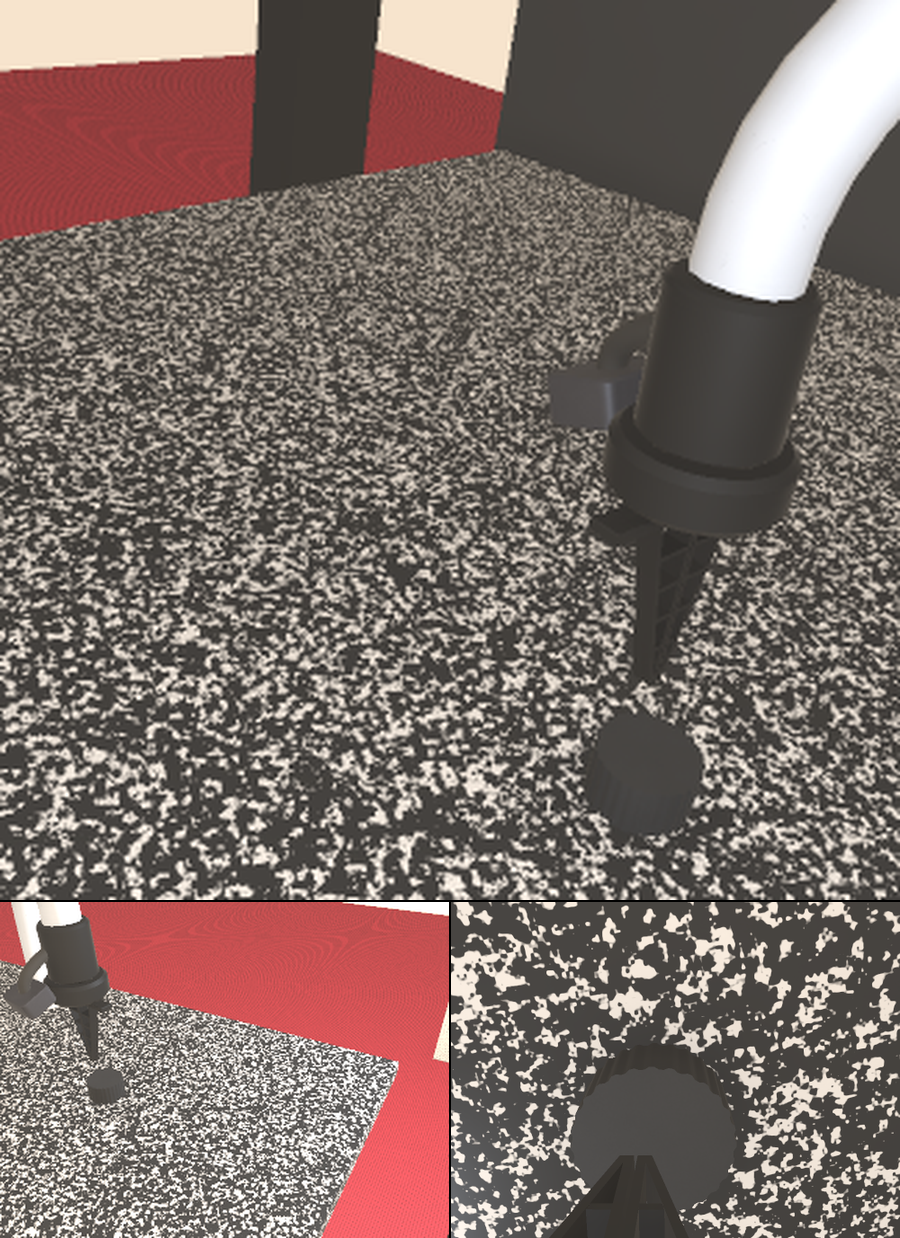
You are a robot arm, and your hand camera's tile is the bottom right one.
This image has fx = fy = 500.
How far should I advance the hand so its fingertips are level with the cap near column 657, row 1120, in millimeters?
roughly 39mm
